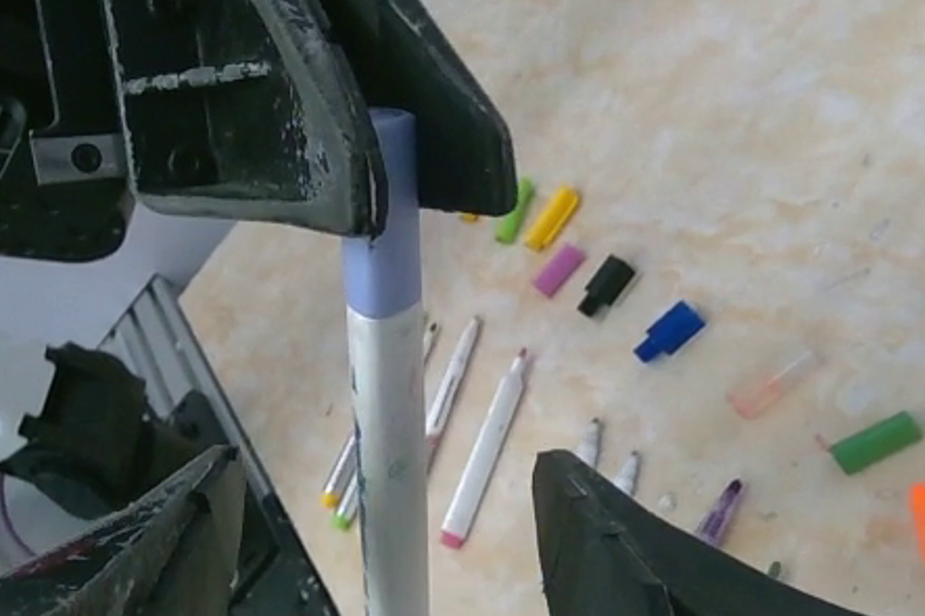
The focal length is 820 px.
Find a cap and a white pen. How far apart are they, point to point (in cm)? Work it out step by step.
Cap: at (387, 274), depth ≈ 12.1 cm
White pen: at (393, 491), depth ≈ 13.7 cm
Offset in the image plane ≈ 3.5 cm
Depth offset = 13.7 − 12.1 = 1.6 cm
Distance = √(offset in the image plane² + depth offset²) = √(3.5² + 1.6²) = 3.8 cm
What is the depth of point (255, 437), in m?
0.577
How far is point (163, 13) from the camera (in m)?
0.154
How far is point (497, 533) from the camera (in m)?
0.403
